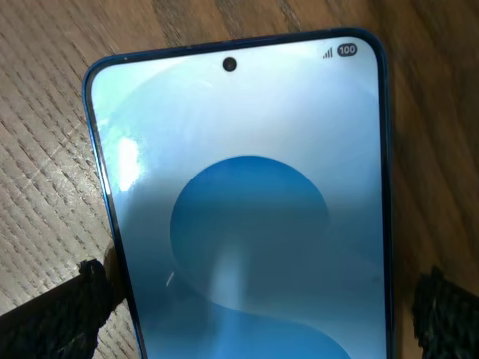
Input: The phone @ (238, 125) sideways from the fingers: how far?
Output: 0.5 cm to the left
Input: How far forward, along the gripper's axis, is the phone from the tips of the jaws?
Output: 1.0 cm
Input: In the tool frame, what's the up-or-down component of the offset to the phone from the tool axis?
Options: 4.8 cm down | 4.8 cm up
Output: 4.8 cm up
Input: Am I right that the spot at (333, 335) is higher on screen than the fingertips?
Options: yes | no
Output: no
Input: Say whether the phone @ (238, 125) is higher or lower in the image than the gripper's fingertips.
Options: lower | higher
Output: higher
